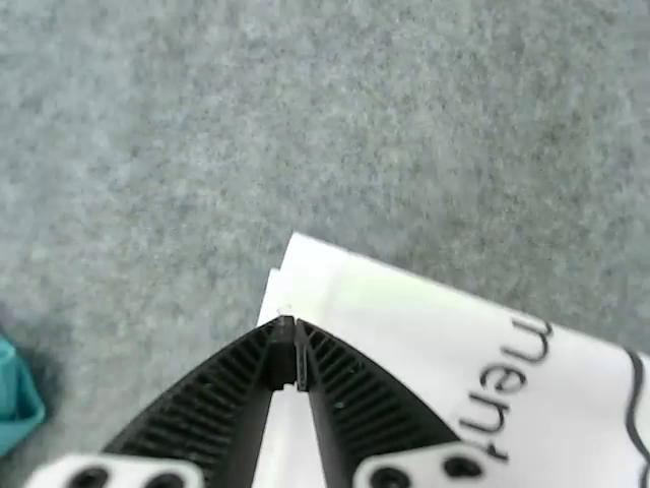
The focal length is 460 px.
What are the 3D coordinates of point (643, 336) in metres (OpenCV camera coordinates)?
(0.100, 0.029, 0.140)

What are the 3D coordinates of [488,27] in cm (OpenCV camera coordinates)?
(5.0, -6.2, 13.5)

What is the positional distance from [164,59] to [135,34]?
11 millimetres

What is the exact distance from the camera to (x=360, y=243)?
13.6 centimetres

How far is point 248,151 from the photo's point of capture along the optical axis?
5.28 inches

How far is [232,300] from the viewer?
136 millimetres

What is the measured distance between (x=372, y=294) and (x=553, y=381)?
2.44 inches

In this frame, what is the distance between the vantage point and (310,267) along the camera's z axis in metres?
0.135

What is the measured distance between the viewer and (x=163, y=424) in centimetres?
8.5

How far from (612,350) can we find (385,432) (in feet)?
0.315

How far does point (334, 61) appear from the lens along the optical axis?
134 mm

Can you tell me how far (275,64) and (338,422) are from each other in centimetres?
9.8

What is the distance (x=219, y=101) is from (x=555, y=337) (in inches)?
4.77

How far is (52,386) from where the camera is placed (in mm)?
136

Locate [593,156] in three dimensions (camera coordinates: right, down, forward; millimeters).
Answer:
(83, -25, 137)

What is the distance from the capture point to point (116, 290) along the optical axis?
13.5 cm

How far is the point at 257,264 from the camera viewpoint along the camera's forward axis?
5.33 inches

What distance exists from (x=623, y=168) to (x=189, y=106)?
5.06 inches
